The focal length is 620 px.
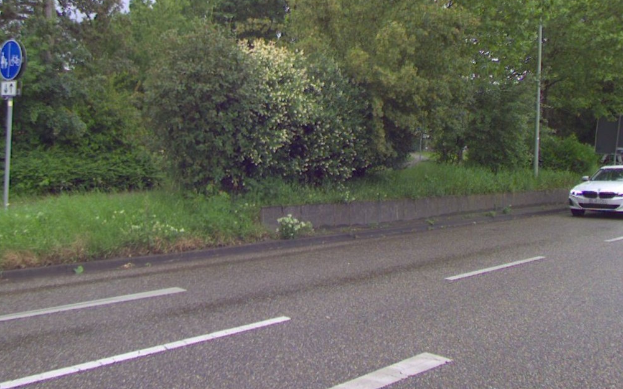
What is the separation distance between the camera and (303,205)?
39.3 ft

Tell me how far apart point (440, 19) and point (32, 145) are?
11.6 meters

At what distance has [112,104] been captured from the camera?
18428mm

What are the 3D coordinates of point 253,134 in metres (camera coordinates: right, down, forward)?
(-1.12, -1.10, 11.71)

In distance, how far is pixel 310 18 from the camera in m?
15.4

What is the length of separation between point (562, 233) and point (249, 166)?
21.7 ft

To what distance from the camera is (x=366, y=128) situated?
44.5 feet

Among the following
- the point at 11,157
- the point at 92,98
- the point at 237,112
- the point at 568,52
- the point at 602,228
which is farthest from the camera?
the point at 568,52

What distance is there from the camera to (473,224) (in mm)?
14928

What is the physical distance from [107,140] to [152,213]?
10.4 m

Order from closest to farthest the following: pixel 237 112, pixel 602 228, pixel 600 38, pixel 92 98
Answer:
1. pixel 237 112
2. pixel 602 228
3. pixel 92 98
4. pixel 600 38

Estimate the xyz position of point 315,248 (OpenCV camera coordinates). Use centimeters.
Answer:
(4, 88, 1071)

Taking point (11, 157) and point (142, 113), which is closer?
point (142, 113)

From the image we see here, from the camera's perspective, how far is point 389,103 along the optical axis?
13.8 metres

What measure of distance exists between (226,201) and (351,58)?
4.69 m

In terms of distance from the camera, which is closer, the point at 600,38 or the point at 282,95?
the point at 282,95

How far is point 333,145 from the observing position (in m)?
13.1

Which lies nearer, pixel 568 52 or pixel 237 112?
pixel 237 112

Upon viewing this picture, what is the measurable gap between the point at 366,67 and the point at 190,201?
529 cm

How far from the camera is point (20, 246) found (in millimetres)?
7664

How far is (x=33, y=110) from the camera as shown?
1653cm

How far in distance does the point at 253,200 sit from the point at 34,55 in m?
9.21

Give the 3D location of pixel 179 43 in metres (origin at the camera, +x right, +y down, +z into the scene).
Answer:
(-2.54, -2.79, 11.55)
